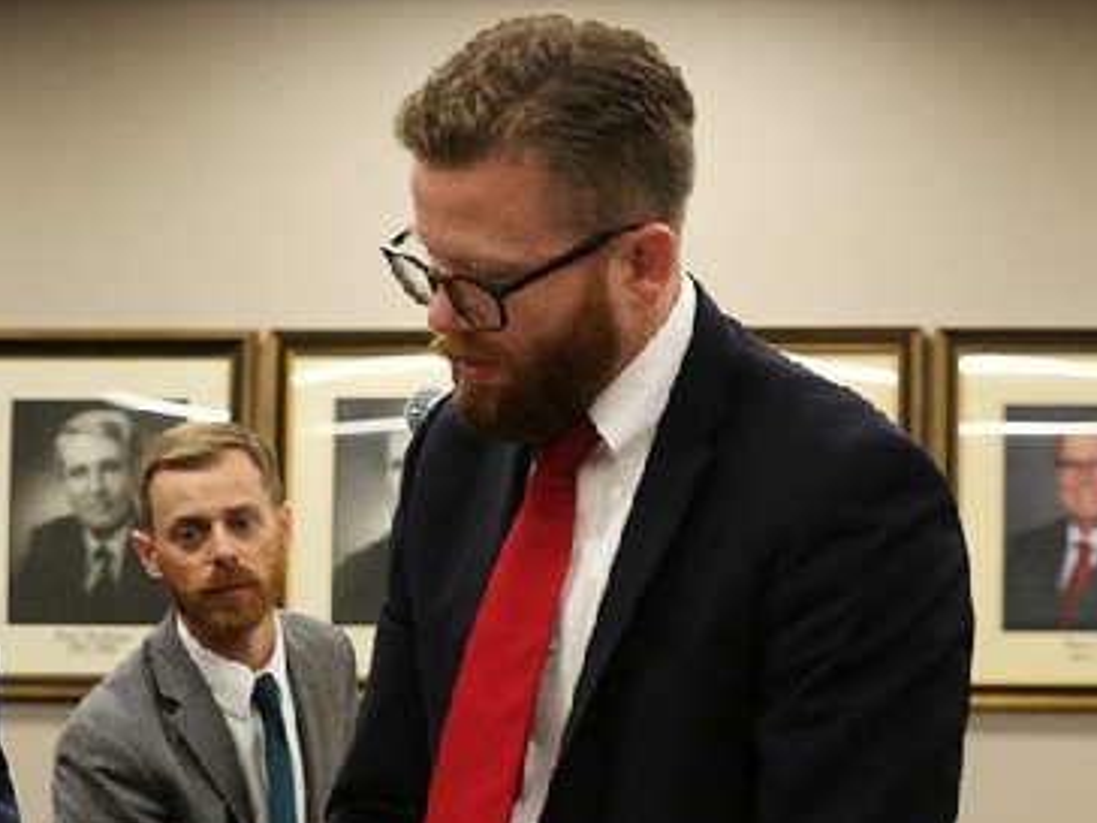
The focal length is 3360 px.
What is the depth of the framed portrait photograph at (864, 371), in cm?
661.7
